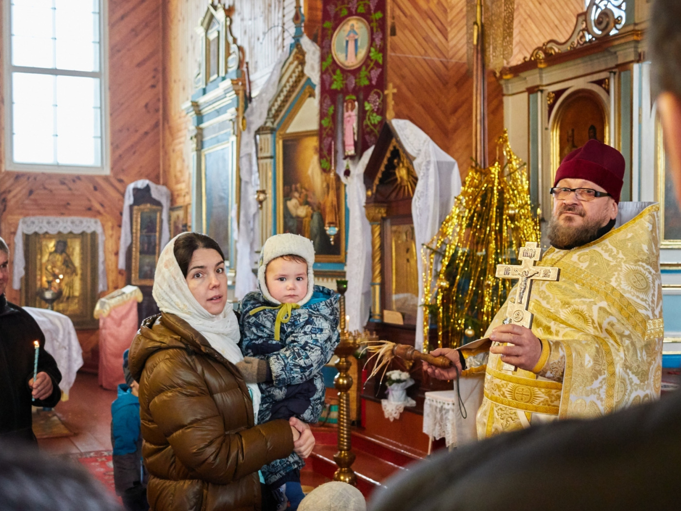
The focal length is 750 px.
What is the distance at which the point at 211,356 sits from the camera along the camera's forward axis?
2.47 metres

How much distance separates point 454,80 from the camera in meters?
8.15

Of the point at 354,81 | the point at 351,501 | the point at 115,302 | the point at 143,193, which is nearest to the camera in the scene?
the point at 351,501

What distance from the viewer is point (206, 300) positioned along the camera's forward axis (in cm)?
262

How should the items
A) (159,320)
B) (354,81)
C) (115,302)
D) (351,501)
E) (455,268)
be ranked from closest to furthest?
(351,501) → (159,320) → (455,268) → (354,81) → (115,302)

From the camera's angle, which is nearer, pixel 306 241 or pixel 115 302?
pixel 306 241

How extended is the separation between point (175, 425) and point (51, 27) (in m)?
13.5

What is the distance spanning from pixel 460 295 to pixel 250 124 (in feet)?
18.1

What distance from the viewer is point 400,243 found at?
23.5 feet

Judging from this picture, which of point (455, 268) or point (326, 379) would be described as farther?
point (326, 379)

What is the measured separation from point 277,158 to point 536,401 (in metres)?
7.44

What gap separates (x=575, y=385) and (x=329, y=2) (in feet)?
20.8

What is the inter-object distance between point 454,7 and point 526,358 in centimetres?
643

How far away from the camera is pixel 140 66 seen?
14.3 m

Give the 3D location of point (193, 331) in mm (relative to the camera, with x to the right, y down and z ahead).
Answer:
(-482, 250, 2446)

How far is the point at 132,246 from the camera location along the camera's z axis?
13.3 m

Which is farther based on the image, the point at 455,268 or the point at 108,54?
the point at 108,54

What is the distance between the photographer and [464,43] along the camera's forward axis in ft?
26.7

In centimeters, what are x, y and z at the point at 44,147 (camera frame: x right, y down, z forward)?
(-548, -200, 1380)

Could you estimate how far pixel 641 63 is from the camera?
6179mm

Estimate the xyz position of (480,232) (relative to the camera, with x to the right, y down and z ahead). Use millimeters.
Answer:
(1034, -168, 5513)

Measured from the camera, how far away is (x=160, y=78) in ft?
47.7

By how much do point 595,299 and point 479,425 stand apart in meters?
0.72
